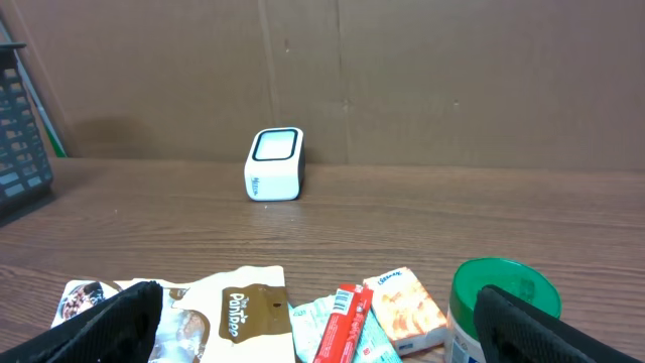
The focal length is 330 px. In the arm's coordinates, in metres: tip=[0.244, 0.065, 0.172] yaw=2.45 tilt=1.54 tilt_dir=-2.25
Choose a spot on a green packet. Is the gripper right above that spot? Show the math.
Green packet: pixel (309, 316)
Going straight down, the gripper lands: below the image
Error right in the image ≈ -0.027 m
Error up in the image ≈ 0.140 m
Image right, in the arm's axes = (cos(yaw), sin(yaw)) = (cos(2.45), sin(2.45)) = (-0.770, 0.638)
Image up, in the arm's axes = (-sin(yaw), cos(yaw)) = (-0.638, -0.770)
Move = error right × image right + error up × image up = -0.027 × (-0.770, 0.638) + 0.140 × (-0.638, -0.770) = (-0.069, -0.125) m
Goal = tip + move = (0.244, 0.065) + (-0.069, -0.125) = (0.175, -0.060) m
Distance to move = √((-0.069)² + (-0.125)²) = 0.143 m
Lined up (within 0.02 m)? 0.143 ≥ 0.02, so no
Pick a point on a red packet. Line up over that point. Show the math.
Red packet: pixel (353, 301)
Going straight down, the gripper lands: below the image
Error right in the image ≈ 0.013 m
Error up in the image ≈ 0.143 m
Image right, in the arm's axes = (cos(yaw), sin(yaw)) = (cos(2.45), sin(2.45)) = (-0.770, 0.638)
Image up, in the arm's axes = (-sin(yaw), cos(yaw)) = (-0.638, -0.770)
Move = error right × image right + error up × image up = 0.013 × (-0.770, 0.638) + 0.143 × (-0.638, -0.770) = (-0.101, -0.102) m
Goal = tip + move = (0.244, 0.065) + (-0.101, -0.102) = (0.143, -0.037) m
Distance to move = √((-0.101)² + (-0.102)²) = 0.144 m
Lined up before moving (within 0.02 m)? 0.144 ≥ 0.02, so no
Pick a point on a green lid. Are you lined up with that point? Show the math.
Green lid: pixel (502, 272)
Going straight down, the gripper lands: below the image
Error right in the image ≈ 0.120 m
Error up in the image ≈ 0.109 m
Image right, in the arm's axes = (cos(yaw), sin(yaw)) = (cos(2.45), sin(2.45)) = (-0.770, 0.638)
Image up, in the arm's axes = (-sin(yaw), cos(yaw)) = (-0.638, -0.770)
Move = error right × image right + error up × image up = 0.120 × (-0.770, 0.638) + 0.109 × (-0.638, -0.770) = (-0.162, -0.007) m
Goal = tip + move = (0.244, 0.065) + (-0.162, -0.007) = (0.082, 0.058) m
Distance to move = √((-0.162)² + (-0.007)²) = 0.162 m
Lined up (within 0.02 m)? 0.162 ≥ 0.02, so no
